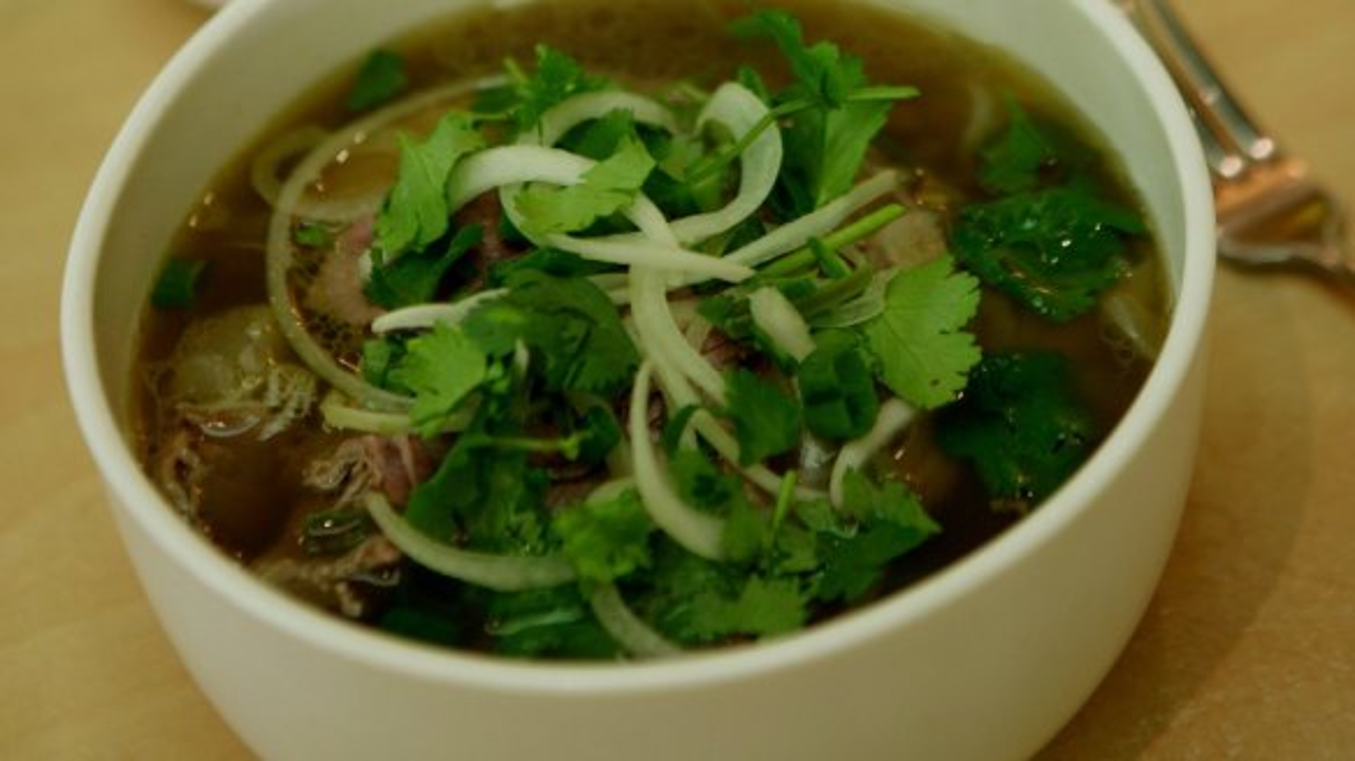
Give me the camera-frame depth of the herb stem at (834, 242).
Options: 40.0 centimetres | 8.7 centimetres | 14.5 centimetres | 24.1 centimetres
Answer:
40.0 centimetres
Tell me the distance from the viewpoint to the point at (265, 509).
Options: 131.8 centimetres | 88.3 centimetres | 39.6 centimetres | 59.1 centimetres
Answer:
39.6 centimetres
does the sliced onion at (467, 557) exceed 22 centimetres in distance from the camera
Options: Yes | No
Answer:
Yes
